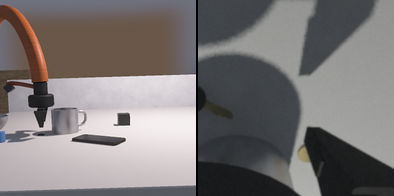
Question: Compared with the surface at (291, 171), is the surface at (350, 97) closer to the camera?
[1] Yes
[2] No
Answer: 1

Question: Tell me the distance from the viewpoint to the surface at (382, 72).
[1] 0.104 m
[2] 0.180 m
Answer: 2

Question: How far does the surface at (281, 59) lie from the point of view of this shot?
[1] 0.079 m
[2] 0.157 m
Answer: 2

